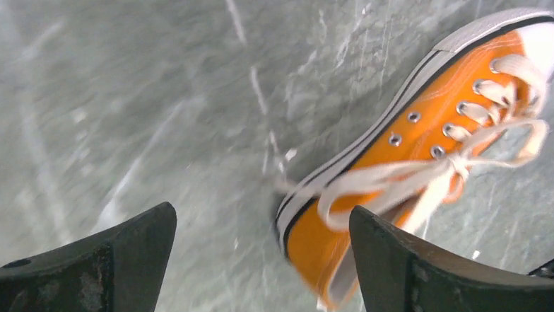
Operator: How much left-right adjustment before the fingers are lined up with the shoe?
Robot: My estimate is 129 millimeters right.
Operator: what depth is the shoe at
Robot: Somewhere near 189 millimeters.
